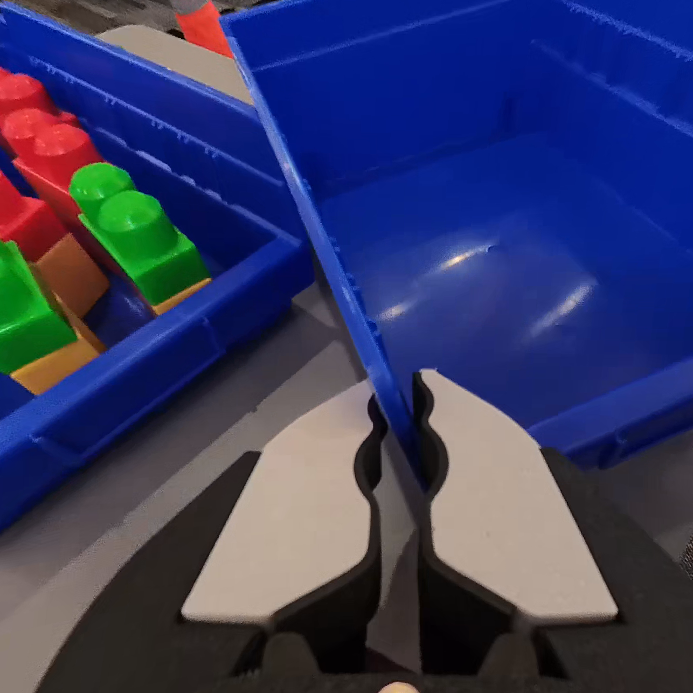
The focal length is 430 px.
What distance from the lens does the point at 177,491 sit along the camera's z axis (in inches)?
8.05

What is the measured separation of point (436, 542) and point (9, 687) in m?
0.19

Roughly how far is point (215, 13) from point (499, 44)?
5.635 ft

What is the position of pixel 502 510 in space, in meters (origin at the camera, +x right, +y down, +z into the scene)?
(0.029, 0.030, 0.072)

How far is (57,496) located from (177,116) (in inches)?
7.82

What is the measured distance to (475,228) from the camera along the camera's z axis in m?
0.28

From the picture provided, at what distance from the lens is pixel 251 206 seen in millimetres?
256

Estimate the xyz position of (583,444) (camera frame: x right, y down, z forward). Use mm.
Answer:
(72, 30, 119)

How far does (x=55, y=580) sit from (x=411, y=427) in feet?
0.57

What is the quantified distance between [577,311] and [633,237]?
0.07 meters

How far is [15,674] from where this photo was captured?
0.535ft

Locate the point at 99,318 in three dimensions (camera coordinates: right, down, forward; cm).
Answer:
(-14.2, -1.2, 28.8)

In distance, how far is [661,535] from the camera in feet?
0.51

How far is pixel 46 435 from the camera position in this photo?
0.576 feet

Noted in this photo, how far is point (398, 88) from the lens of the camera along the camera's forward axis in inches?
12.35

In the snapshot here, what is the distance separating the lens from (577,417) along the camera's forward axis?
0.408 feet

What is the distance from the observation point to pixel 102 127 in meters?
0.32
